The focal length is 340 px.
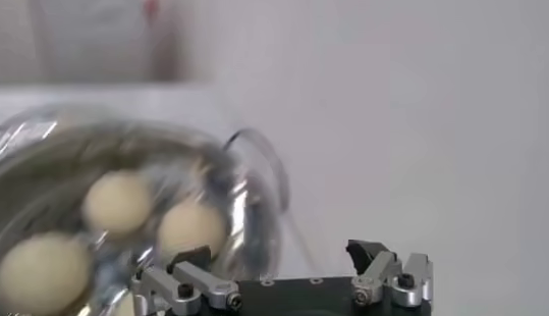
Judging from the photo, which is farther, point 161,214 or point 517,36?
point 161,214

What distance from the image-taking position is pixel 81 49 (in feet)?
3.468

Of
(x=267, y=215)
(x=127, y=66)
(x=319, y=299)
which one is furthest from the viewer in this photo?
(x=127, y=66)

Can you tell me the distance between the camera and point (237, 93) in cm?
79.7

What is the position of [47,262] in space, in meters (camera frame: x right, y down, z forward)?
(-0.215, 0.098, 0.303)

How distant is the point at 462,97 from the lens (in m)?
0.330

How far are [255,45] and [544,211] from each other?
578 millimetres

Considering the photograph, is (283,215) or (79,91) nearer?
(283,215)

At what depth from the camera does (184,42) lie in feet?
3.535

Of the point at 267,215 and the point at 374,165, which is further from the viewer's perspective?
the point at 374,165

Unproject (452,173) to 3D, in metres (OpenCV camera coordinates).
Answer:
(0.180, 0.016, 0.344)

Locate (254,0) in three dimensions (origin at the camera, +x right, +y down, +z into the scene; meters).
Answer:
(-0.043, -0.322, 0.699)

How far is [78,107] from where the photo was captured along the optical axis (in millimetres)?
703

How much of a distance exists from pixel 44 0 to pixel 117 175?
2.789 ft

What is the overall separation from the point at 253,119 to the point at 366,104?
13.40 inches

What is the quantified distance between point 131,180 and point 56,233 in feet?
0.336

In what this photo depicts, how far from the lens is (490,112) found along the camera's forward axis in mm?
307

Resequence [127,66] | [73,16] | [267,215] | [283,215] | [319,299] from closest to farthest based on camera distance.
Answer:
[319,299]
[267,215]
[283,215]
[73,16]
[127,66]

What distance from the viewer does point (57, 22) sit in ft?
3.250

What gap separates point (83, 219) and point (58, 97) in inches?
17.99

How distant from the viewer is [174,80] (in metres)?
1.207

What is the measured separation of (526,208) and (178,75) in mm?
1077

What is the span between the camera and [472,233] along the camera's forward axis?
0.329 meters
